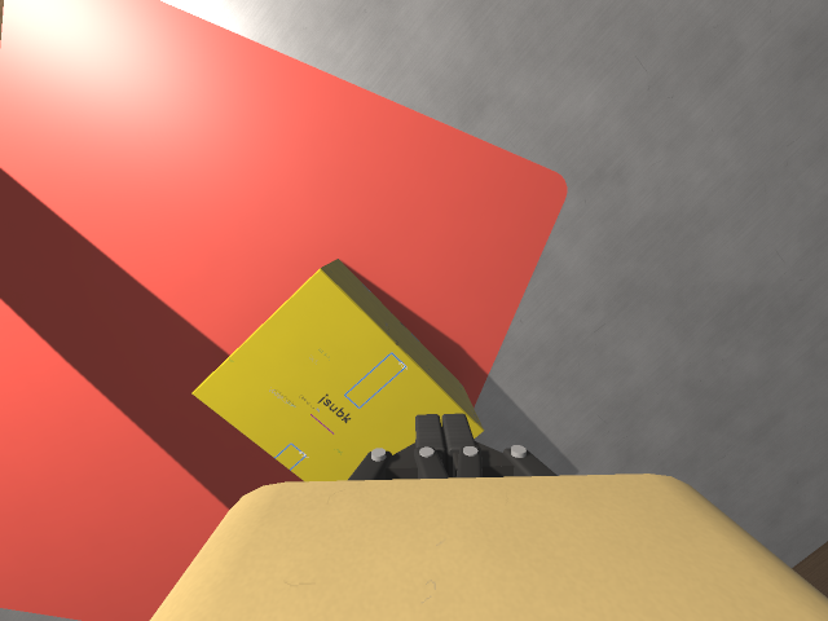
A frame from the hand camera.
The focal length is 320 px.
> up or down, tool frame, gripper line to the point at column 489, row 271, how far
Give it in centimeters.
6.0 centimetres up
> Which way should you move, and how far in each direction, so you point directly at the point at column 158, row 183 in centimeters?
20.0 centimetres to the left; 12.6 centimetres up
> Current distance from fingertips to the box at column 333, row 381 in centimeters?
10.3 centimetres
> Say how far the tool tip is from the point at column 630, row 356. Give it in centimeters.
26.1 centimetres
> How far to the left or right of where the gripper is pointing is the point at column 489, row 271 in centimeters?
5.4 centimetres to the right
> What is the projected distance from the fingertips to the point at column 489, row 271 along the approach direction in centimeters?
15.6 centimetres
